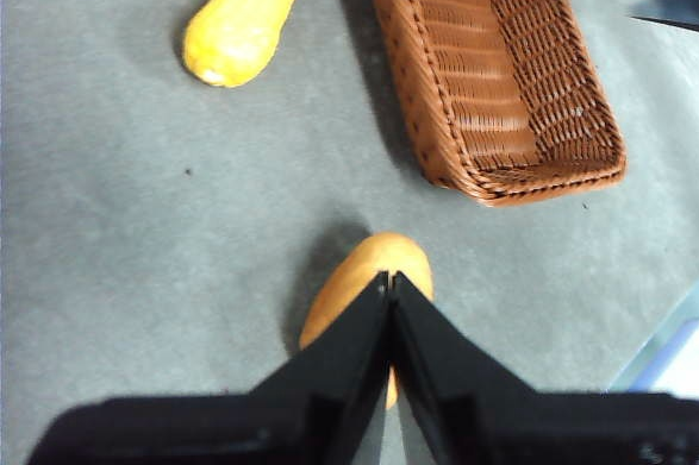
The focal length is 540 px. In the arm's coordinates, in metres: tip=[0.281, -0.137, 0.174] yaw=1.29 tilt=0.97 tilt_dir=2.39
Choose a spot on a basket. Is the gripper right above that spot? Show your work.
Basket: at (509, 119)
Going straight down, the gripper lands at: (198, 371)
Error right in the image ≈ 0.214 m
Error up in the image ≈ 0.208 m
Image right, in the arm's axes = (cos(yaw), sin(yaw)) = (cos(1.29), sin(1.29)) = (0.277, 0.961)
Image up, in the arm's axes = (-sin(yaw), cos(yaw)) = (-0.961, 0.277)
Move = error right * image right + error up * image up = 0.214 * (0.277, 0.961) + 0.208 * (-0.961, 0.277) = (-0.141, 0.263) m
Target = tip + move = (0.281, -0.137) + (-0.141, 0.263) = (0.140, 0.126) m
Length of the move = sqrt((-0.141)^2 + 0.263^2) = 0.298 m
Lined up (within 0.02 m)? 0.298 >= 0.02, so no
